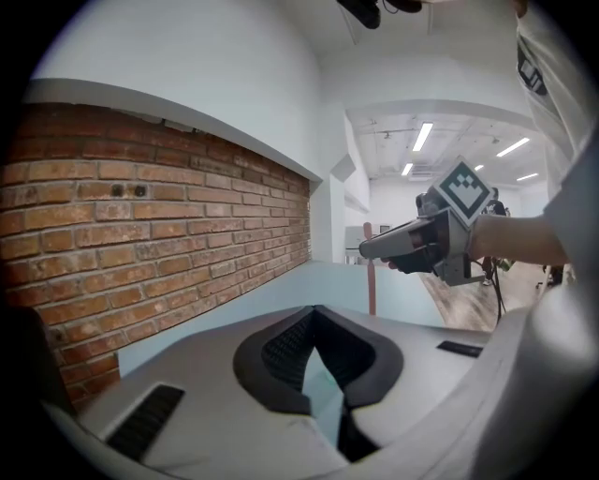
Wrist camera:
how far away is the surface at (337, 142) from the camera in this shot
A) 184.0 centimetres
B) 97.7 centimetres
B) 97.7 centimetres
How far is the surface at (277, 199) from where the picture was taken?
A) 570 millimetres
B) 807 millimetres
B) 807 millimetres
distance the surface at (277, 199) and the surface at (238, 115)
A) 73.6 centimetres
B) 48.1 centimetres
B) 48.1 centimetres
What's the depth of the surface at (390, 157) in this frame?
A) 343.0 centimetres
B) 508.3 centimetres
A) 343.0 centimetres
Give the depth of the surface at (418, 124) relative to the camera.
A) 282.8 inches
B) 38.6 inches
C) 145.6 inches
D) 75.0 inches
D) 75.0 inches
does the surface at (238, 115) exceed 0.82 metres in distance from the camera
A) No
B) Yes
A) No
